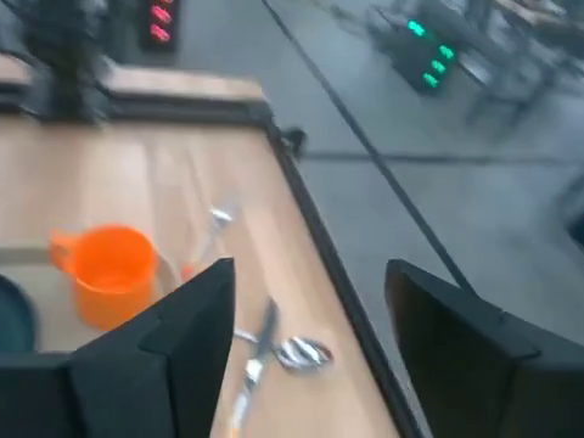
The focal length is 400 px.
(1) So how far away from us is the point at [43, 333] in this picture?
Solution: approximately 409 mm
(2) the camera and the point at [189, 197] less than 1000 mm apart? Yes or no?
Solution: yes
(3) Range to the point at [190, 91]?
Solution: approximately 819 mm
